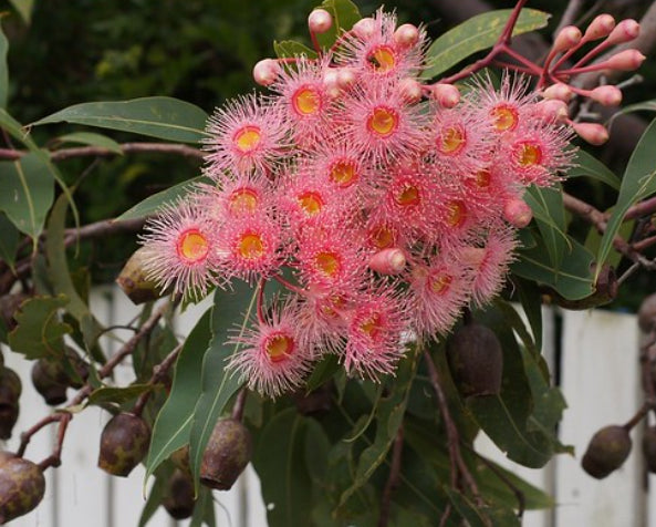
(1) Measure the brown seed capsule @ (226, 454) to the pink flower bud @ (625, 60), straight line. Use a full sentence.
Solution: distance from the brown seed capsule @ (226, 454) to the pink flower bud @ (625, 60) is roughly 245 mm
(2) For a 40 mm opening, is the brown seed capsule @ (226, 454) narrow enough? Answer yes or no.
Solution: yes
(3) What's the pink flower bud @ (625, 60)'s width? Use a full sentence.
Solution: From the image, the width of the pink flower bud @ (625, 60) is estimated at 8 mm.
(4) How long would the brown seed capsule @ (226, 454) be if I held it up to a ruler? Use a full sentence.
Solution: The actual length of the brown seed capsule @ (226, 454) is close to 32 mm.
